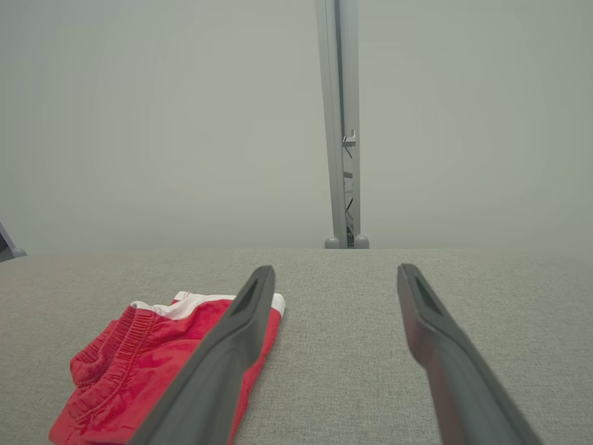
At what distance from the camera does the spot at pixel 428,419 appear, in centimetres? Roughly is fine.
Looking through the camera, the spot at pixel 428,419 is about 22 cm away.
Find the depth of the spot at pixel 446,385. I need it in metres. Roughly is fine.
The z-distance from the camera to the spot at pixel 446,385 is 0.06 m.
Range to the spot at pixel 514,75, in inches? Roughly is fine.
The spot at pixel 514,75 sits 22 in from the camera.
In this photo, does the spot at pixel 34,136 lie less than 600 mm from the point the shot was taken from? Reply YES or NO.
NO.
